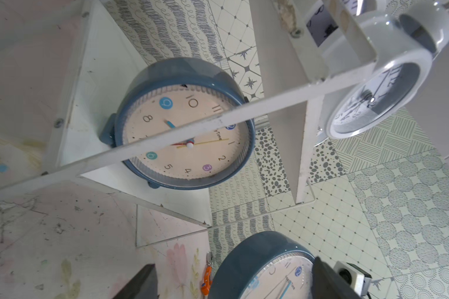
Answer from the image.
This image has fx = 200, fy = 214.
how far forward must the claw go to be level with the white clock at pixel [410, 38]
No need to be exact.
Answer:
88 mm
Horizontal and vertical move so the jaws point at the white clock at pixel [410, 38]? No need to be exact.
Answer:
115 mm right, 98 mm up
